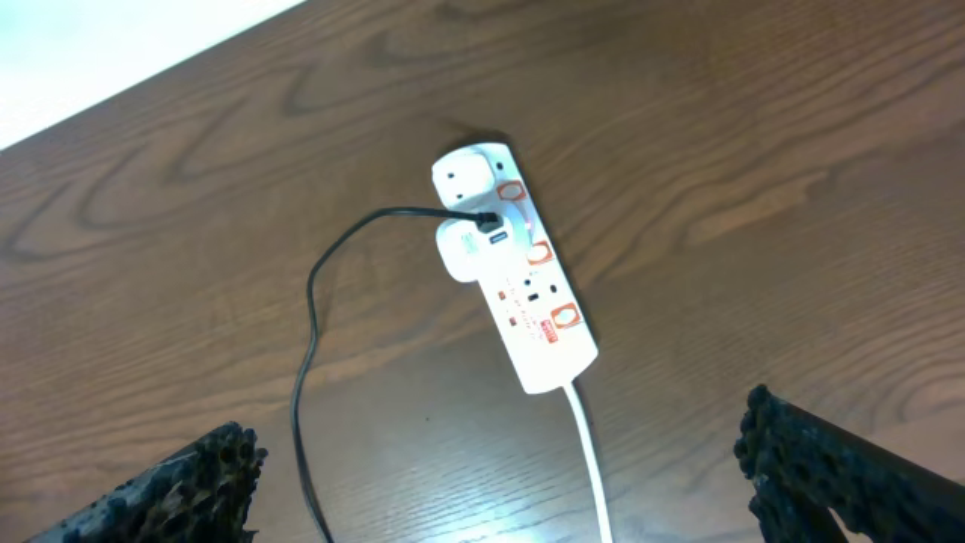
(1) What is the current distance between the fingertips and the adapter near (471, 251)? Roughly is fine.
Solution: Looks like 27 centimeters.
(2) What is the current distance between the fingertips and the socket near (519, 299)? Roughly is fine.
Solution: Looks like 30 centimeters.
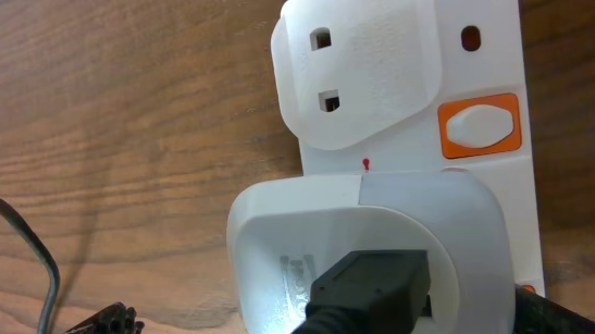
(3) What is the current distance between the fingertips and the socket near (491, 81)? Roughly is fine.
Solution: Looks like 8 centimeters.
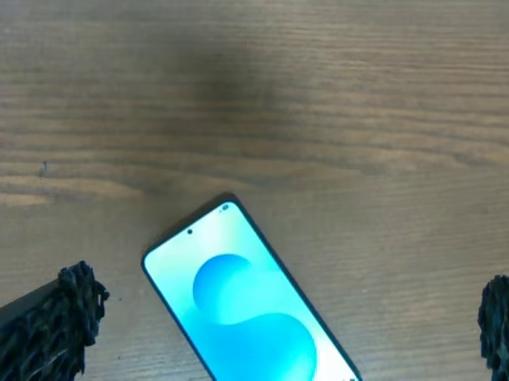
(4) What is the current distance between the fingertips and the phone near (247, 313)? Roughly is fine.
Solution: Looks like 18 centimeters.
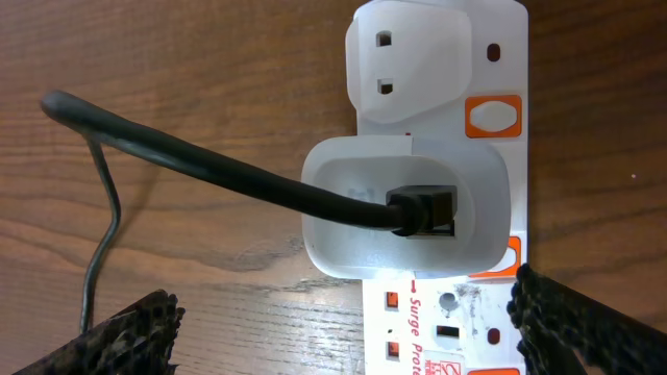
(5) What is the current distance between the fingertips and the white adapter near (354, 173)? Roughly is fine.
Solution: Looks like 4 centimeters.
